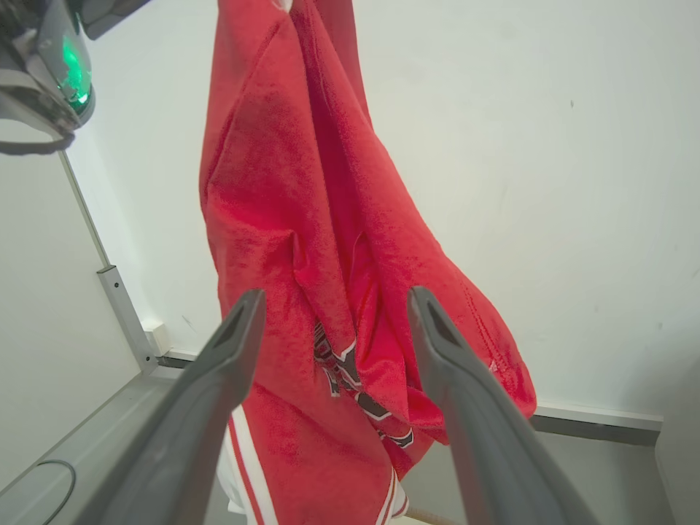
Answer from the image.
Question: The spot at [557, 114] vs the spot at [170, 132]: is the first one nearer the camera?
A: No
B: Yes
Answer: B

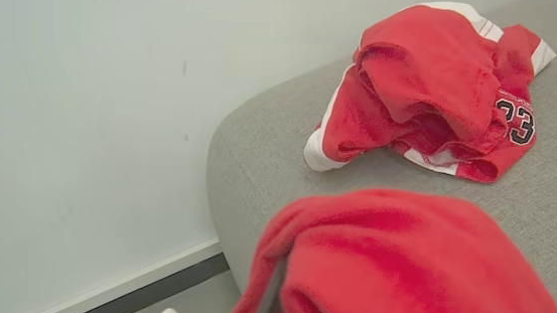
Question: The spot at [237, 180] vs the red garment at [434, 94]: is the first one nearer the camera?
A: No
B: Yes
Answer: A

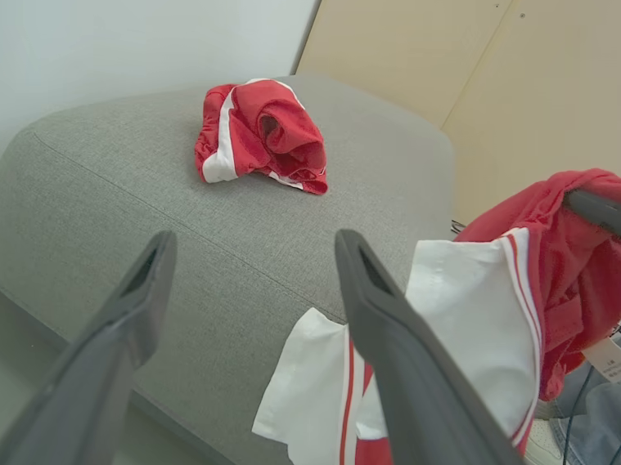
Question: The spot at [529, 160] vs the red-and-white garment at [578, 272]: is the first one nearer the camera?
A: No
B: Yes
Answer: A

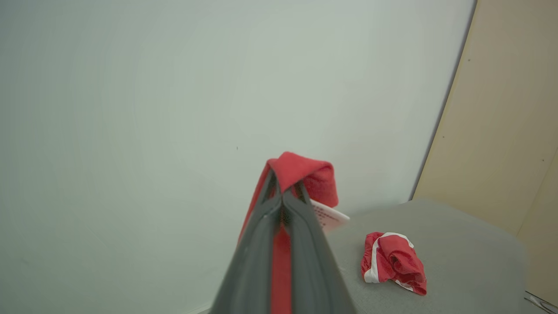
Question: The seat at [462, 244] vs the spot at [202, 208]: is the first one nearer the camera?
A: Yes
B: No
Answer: B

